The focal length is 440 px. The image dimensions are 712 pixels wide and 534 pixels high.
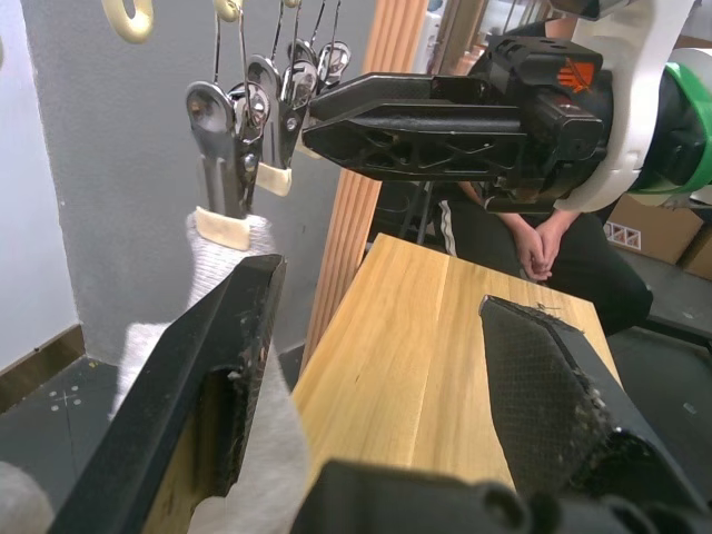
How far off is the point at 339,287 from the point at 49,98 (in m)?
0.628

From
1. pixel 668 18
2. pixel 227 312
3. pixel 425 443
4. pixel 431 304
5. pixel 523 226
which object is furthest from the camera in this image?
pixel 523 226

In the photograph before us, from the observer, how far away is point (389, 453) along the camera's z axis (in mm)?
319

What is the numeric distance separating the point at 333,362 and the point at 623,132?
29.9 centimetres

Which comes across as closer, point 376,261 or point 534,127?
point 534,127

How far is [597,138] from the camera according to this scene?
13.1 centimetres

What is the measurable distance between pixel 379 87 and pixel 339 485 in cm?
14.9

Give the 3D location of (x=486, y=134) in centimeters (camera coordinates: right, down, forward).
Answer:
(4.1, -4.1, 13.4)

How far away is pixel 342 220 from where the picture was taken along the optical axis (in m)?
0.477

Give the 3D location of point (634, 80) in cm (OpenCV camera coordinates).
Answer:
(8.9, -6.0, 13.7)

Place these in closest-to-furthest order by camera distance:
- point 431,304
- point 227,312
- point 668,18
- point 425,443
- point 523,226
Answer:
point 227,312
point 668,18
point 425,443
point 431,304
point 523,226

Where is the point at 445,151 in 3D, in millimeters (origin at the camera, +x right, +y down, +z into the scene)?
(29, -37, 137)

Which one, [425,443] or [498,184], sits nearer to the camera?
[498,184]

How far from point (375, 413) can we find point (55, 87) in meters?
0.762

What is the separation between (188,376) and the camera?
60mm

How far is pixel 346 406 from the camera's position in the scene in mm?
351

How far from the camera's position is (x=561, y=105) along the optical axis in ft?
0.426

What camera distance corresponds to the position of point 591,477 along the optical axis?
62mm

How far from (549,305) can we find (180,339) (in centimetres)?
49.8

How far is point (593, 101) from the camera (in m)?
0.139

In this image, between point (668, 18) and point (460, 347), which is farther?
point (460, 347)

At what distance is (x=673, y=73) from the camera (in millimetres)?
148

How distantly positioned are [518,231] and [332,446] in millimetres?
751
